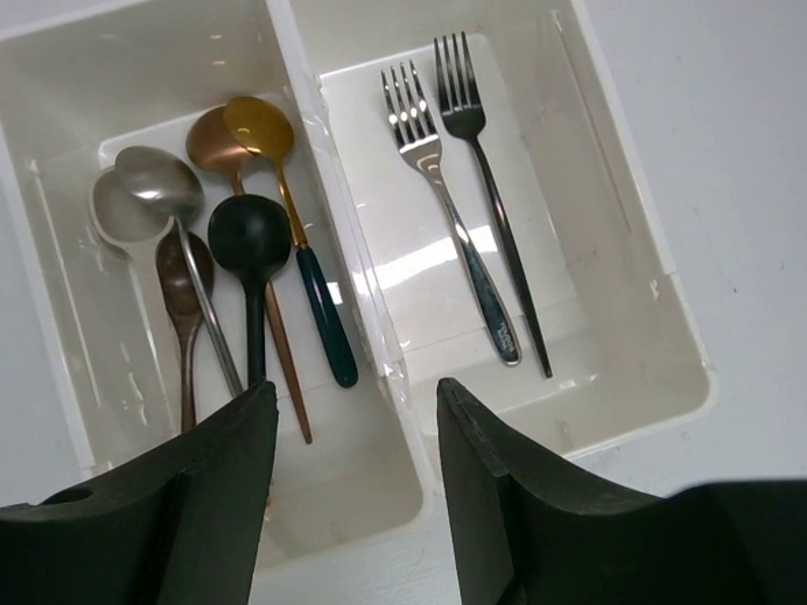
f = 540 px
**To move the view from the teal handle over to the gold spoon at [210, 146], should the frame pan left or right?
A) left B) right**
A

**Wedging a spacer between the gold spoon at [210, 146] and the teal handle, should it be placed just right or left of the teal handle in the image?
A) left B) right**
A

